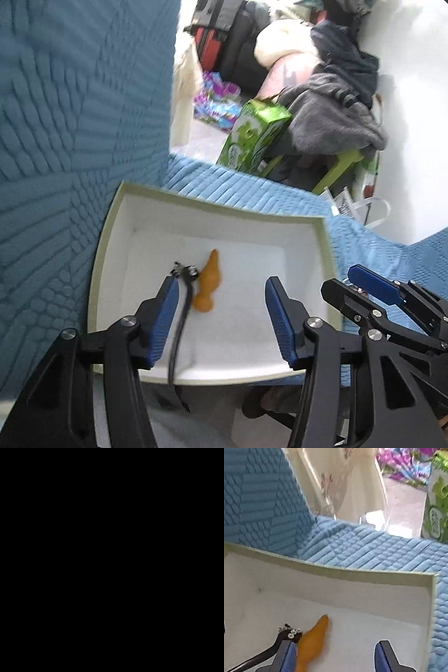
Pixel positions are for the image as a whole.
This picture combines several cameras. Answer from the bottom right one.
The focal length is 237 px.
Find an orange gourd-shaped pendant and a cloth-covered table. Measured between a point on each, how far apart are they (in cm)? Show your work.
Orange gourd-shaped pendant: at (312, 650), depth ≈ 26.2 cm
Cloth-covered table: at (334, 452), depth ≈ 47.0 cm
Offset across the image ≈ 37.5 cm
Depth offset = 47.0 - 26.2 = 20.8 cm
Total distance = √(offset across the image² + depth offset²) = √(37.5² + 20.8²) = 42.9 cm
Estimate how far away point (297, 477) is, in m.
0.387
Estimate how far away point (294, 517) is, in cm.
34.9
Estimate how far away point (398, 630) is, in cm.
26.2
